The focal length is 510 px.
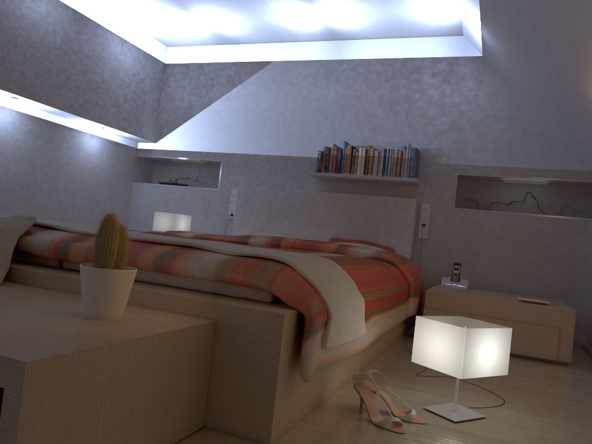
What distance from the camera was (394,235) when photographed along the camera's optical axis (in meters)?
4.23

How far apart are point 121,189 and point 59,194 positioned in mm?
781

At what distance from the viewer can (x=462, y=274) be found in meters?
4.11

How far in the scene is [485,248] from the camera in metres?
4.07

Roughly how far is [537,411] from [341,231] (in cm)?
255

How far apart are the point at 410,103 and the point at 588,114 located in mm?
1568

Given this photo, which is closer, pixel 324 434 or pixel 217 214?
pixel 324 434

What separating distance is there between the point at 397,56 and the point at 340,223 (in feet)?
4.99

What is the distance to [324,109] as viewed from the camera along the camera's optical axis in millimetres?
4641

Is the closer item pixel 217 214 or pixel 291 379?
pixel 291 379

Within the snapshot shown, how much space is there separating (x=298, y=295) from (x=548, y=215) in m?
3.10

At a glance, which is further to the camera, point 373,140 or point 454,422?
point 373,140

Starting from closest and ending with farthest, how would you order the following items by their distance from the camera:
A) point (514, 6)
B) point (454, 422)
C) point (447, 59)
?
point (454, 422), point (514, 6), point (447, 59)

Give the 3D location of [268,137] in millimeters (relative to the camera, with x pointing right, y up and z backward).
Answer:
(-258, 791, -4820)

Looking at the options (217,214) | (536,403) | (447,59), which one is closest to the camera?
(536,403)

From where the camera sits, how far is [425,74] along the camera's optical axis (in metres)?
4.33

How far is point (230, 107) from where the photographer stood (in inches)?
197

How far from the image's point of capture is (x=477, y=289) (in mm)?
4063

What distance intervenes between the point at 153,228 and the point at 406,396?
3.14 m

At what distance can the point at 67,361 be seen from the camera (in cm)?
96

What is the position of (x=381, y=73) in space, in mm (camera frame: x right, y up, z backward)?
(743, 1293, -4469)

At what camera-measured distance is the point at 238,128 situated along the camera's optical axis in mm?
4943

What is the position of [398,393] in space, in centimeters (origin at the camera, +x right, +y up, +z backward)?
(40, -68, -202)
